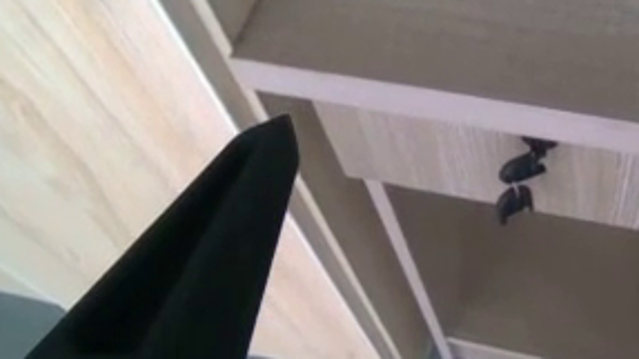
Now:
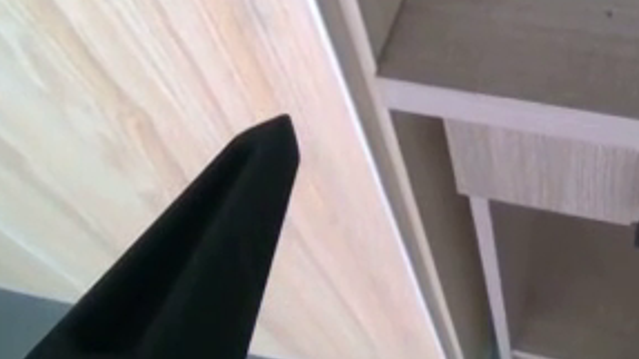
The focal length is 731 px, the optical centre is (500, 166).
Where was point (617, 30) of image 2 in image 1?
[470, 11]
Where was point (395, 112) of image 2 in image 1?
[263, 94]
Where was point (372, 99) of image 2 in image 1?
[235, 80]
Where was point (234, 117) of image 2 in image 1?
[109, 100]
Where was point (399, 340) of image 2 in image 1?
[322, 325]
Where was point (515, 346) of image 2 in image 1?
[449, 333]
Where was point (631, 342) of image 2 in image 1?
[563, 329]
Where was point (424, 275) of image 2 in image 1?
[328, 258]
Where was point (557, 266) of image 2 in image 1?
[494, 255]
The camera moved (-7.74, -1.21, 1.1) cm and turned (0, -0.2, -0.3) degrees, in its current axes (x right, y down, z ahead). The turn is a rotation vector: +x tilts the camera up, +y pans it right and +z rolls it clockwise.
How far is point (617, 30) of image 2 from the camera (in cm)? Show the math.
In image 1: (470, 11)
Lens distortion: small
Without the rotation = (470, 11) rotated by (0, 0.2, 0.3) degrees = (473, 11)
Parallax in x = 473 - 617 = -144 px
Pixels from centre = 473 - 500 = -27 px
Depth = (focal length × move right - pixels from centre × move ahead) / parallax = (731 × (-7.74) - (-27) × 1.1) / (-144) = (-5657.94 - (-29.7)) / (-144) = -5628.24 / (-144) = 39.1 cm
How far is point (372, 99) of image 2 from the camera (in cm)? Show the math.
In image 1: (235, 80)
Lens distortion: small
Without the rotation = (235, 80) rotated by (0, 0.2, 0.3) degrees = (238, 79)
Parallax in x = 238 - 372 = -134 px
Pixels from centre = 238 - 500 = -262 px
Depth = (focal length × move right - pixels from centre × move ahead) / parallax = (731 × (-7.74) - (-262) × 1.1) / (-134) = (-5657.94 - (-288.2)) / (-134) = -5369.74 / (-134) = 40.1 cm
